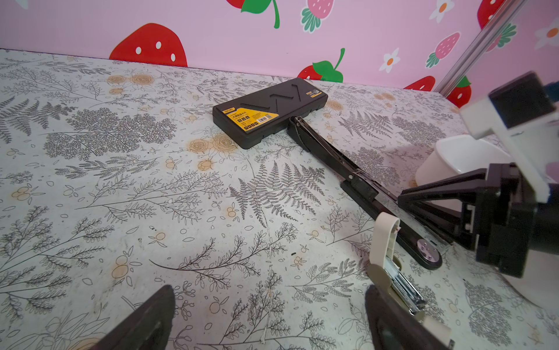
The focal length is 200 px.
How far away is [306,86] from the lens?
43.4 centimetres

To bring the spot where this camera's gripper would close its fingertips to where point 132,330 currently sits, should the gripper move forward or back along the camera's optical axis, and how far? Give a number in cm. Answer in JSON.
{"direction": "back", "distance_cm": 2.8}

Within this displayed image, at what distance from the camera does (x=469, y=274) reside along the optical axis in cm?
25.5

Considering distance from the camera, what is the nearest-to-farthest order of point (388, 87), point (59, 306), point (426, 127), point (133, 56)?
point (59, 306), point (133, 56), point (426, 127), point (388, 87)

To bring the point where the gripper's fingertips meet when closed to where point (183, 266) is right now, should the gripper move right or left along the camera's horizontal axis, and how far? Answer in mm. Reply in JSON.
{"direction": "left", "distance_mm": 88}

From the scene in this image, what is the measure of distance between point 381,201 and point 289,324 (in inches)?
7.61

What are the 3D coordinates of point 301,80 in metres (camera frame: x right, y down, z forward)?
(0.068, -0.220, 0.449)

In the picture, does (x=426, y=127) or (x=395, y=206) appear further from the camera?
(x=426, y=127)

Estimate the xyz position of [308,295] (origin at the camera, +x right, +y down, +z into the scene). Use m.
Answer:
(0.038, 0.108, 0.202)

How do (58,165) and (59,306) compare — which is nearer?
(59,306)

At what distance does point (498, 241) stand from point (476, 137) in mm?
88

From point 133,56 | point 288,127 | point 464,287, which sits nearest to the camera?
point 464,287

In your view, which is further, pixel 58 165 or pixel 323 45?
pixel 323 45

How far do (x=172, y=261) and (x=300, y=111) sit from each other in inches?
12.19

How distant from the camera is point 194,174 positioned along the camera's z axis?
26.7 centimetres

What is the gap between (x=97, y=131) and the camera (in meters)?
0.28

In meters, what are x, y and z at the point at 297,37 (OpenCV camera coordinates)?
(0.063, -0.338, 0.485)

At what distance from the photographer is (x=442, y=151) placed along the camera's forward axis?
322 millimetres

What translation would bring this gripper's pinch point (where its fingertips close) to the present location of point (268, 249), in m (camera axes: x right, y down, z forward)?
(-0.002, 0.020, 0.129)

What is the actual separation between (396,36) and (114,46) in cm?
69.6

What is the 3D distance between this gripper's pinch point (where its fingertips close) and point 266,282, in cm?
11.7

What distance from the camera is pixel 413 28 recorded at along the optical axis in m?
0.54

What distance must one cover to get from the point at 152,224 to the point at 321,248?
19.5cm

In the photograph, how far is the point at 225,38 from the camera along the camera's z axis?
45.2 centimetres

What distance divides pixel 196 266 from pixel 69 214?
5.71 inches

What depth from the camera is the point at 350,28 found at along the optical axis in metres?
0.50

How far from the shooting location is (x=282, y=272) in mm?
211
